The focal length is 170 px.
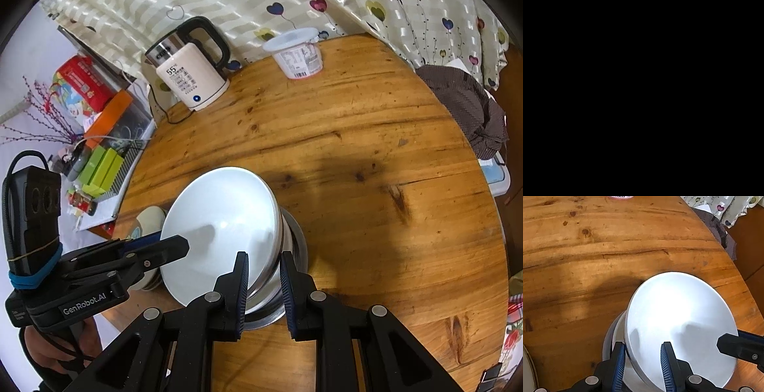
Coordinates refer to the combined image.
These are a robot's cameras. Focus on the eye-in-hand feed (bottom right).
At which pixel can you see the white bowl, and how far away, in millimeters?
(679,323), 168 millimeters

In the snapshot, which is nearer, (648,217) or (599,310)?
(599,310)

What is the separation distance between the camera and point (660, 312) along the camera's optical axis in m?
0.156

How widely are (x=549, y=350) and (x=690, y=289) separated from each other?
0.568ft

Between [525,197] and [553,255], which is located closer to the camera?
[553,255]

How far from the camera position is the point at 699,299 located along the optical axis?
16.7cm

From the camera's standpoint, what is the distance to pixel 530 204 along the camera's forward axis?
0.924 ft

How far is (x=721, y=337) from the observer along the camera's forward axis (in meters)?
0.142

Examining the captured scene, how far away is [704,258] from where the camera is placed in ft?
1.127

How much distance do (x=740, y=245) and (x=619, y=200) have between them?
85.4 centimetres

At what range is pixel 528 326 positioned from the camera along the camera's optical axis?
0.579 ft

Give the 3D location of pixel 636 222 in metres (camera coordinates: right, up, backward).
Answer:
(-0.015, 0.148, -0.335)

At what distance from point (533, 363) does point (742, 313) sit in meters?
0.361

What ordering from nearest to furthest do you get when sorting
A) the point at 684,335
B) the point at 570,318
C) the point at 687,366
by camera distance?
the point at 687,366 → the point at 684,335 → the point at 570,318

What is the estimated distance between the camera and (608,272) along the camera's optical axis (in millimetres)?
251

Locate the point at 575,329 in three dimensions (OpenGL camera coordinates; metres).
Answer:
(-0.084, -0.044, -0.196)

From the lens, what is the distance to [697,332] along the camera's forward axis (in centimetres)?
16.8

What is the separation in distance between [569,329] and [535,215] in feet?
0.825
